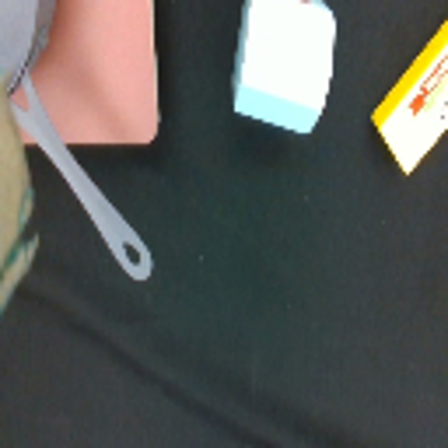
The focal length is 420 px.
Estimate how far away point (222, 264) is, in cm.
35.1
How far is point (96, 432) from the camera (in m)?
0.397
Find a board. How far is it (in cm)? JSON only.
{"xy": [96, 71], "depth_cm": 27.0}
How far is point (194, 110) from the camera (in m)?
0.313
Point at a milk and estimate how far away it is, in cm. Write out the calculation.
Position in the image: (285, 64)
Endpoints: (235, 59), (329, 68)
Size in the image = √((329 - 235)² + (68 - 59)²) = 94 px
Physical size ≈ 5.4 cm
Distance = focal length · physical size / size in the image = 420 · 5.4 / 94 = 24.1 cm
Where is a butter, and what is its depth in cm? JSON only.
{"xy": [418, 99], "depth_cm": 29.6}
